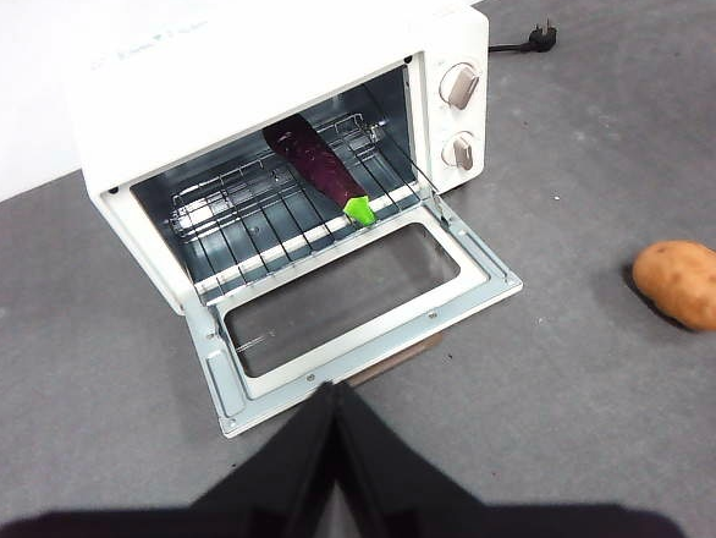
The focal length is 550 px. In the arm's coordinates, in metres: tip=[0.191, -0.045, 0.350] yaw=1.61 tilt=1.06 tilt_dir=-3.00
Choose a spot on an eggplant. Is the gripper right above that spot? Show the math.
Eggplant: at (314, 169)
Going straight down, the gripper lands: below the picture
Error right in the picture ≈ -0.062 m
Error up in the picture ≈ 0.377 m
Picture right, in the arm's axes = (cos(yaw), sin(yaw)) = (cos(1.61), sin(1.61)) = (-0.039, 0.999)
Picture up, in the arm's axes = (-sin(yaw), cos(yaw)) = (-0.999, -0.039)
Move = error right × picture right + error up × picture up = -0.062 × (-0.039, 0.999) + 0.377 × (-0.999, -0.039) = (-0.374, -0.077) m
Target = tip + move = (0.191, -0.045) + (-0.374, -0.077) = (-0.183, -0.122) m
Distance to move = √((-0.374)² + (-0.077)²) = 0.382 m
Lined up (within 0.02 m)? 0.382 ≥ 0.02, so no
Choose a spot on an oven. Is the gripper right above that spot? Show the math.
Oven: at (299, 104)
Going straight down, the gripper lands: below the picture
Error right in the picture ≈ -0.053 m
Error up in the picture ≈ 0.343 m
Picture right, in the arm's axes = (cos(yaw), sin(yaw)) = (cos(1.61), sin(1.61)) = (-0.039, 0.999)
Picture up, in the arm's axes = (-sin(yaw), cos(yaw)) = (-0.999, -0.039)
Move = error right × picture right + error up × picture up = -0.053 × (-0.039, 0.999) + 0.343 × (-0.999, -0.039) = (-0.341, -0.066) m
Target = tip + move = (0.191, -0.045) + (-0.341, -0.066) = (-0.150, -0.111) m
Distance to move = √((-0.341)² + (-0.066)²) = 0.347 m
Lined up (within 0.02 m)? 0.347 ≥ 0.02, so no
